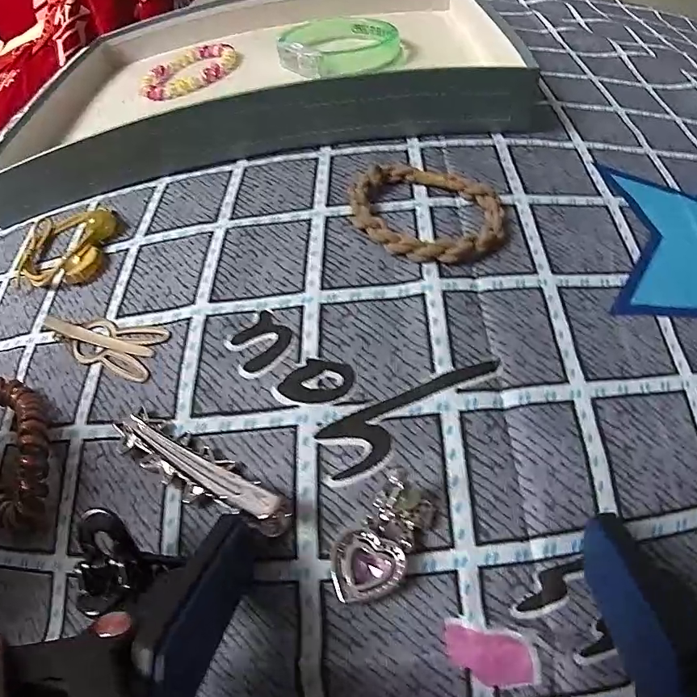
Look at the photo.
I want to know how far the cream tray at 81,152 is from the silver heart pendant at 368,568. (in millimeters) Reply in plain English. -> I get 217 millimeters.
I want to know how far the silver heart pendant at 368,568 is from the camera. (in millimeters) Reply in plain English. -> Around 115 millimeters.
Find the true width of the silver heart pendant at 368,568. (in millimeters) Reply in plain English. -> roughly 18 millimeters
